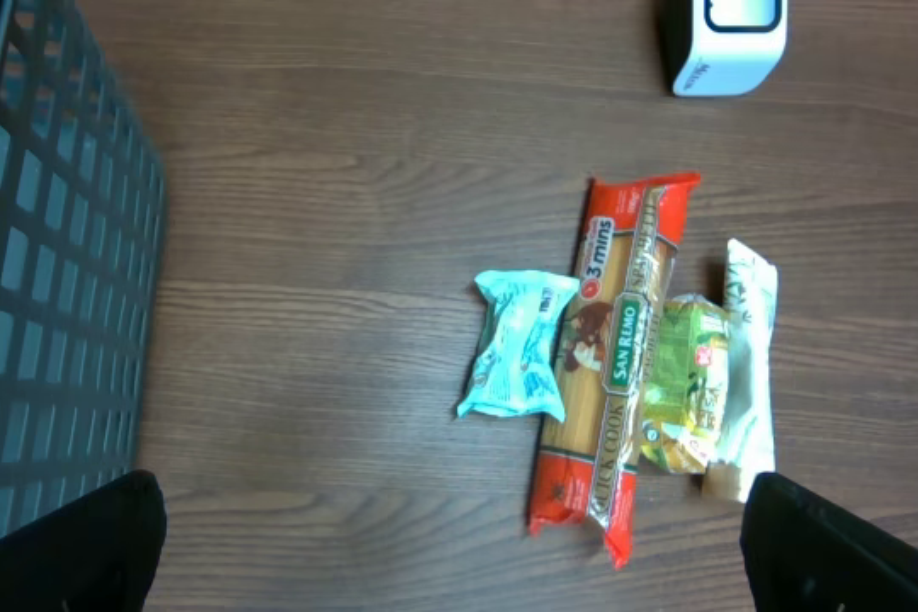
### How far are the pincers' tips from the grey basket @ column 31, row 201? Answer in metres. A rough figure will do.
Roughly 0.24 meters

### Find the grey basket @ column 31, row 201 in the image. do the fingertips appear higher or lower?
Lower

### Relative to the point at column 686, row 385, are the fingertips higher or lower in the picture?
Lower

